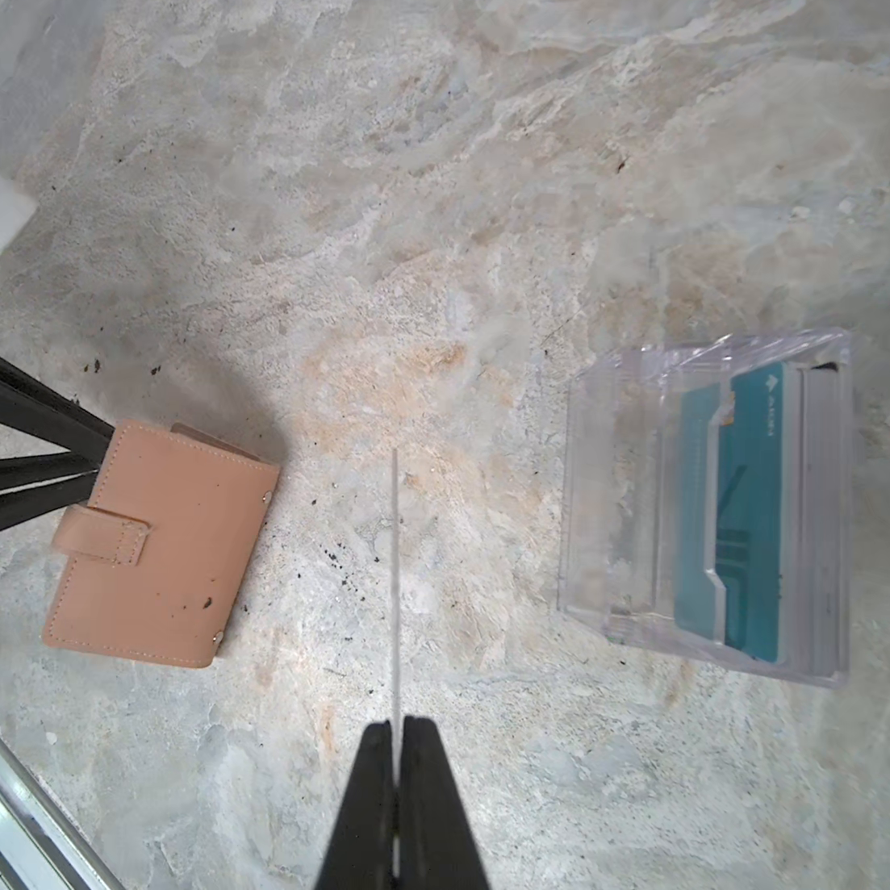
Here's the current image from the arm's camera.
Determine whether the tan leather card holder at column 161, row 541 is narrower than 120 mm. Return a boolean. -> true
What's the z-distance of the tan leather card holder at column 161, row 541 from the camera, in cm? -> Roughly 25.7 cm from the viewpoint.
